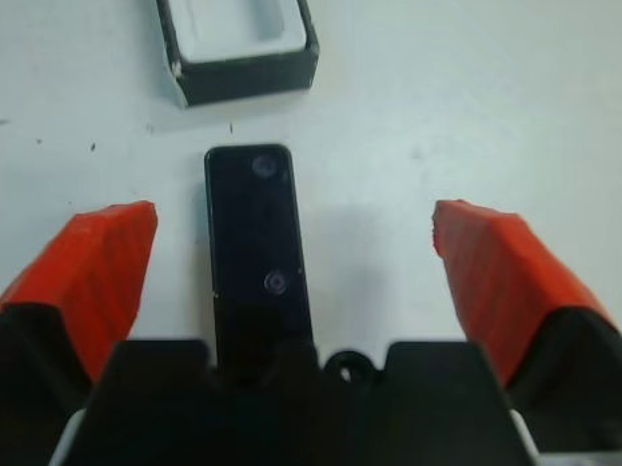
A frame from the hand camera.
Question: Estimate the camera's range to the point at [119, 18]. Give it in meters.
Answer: About 0.154 m.

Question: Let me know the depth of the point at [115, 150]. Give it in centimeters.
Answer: Depth: 14.1 cm.

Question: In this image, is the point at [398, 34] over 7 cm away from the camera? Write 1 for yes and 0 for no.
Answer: 1

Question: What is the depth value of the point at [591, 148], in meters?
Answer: The point at [591, 148] sits about 0.165 m away.

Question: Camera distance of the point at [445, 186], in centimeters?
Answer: Roughly 15.4 cm from the viewpoint.

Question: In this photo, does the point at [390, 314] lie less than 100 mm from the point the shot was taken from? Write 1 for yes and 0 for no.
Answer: 0

